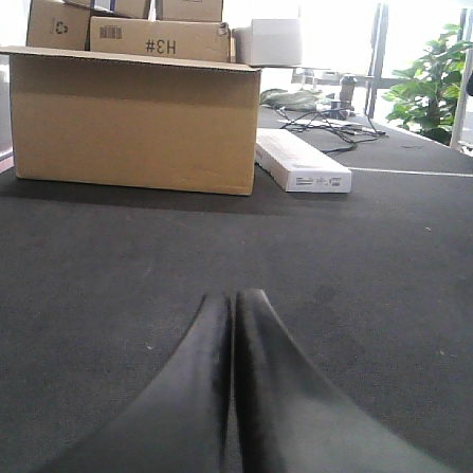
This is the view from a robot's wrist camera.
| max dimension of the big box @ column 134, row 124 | 17.2 in |
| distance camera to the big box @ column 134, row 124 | 37.3 in |
